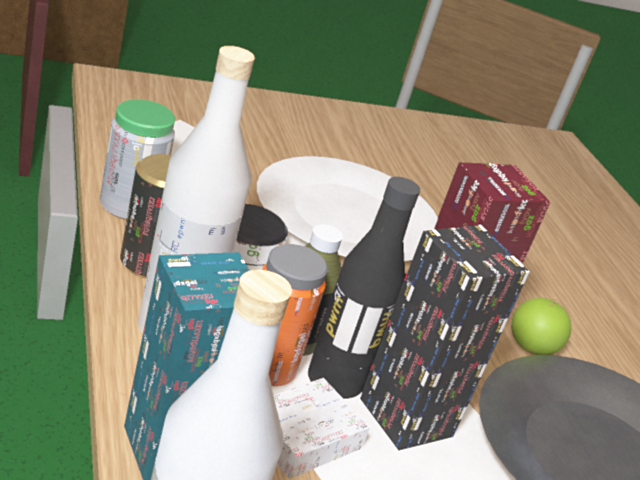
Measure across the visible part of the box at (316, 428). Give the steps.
Actual size ≈ 7.5 cm
Endpoints: (299, 387), (330, 461)
Size in the image = sqrt((330 - 299)^2 + (461 - 387)^2) = 80 px
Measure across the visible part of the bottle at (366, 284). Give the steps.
Actual size ≈ 5.7 cm
Endpoints: (339, 275), (397, 296)
Size in the image = sqrt((397 - 339)^2 + (296 - 275)^2) = 62 px
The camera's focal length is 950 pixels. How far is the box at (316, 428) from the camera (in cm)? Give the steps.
Depth = focal length * actual size / size in the image = 950 * 7.5 / 80 = 89.1 cm
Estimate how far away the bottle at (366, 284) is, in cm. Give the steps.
Depth = focal length * actual size / size in the image = 950 * 5.7 / 62 = 87.3 cm
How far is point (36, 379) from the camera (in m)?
2.04
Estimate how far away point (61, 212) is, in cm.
205.8
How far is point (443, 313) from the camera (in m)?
0.82
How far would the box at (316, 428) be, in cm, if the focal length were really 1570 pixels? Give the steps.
Depth = focal length * actual size / size in the image = 1570 * 7.5 / 80 = 147.2 cm
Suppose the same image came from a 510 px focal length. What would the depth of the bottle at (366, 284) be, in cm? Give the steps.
Depth = focal length * actual size / size in the image = 510 * 5.7 / 62 = 46.9 cm
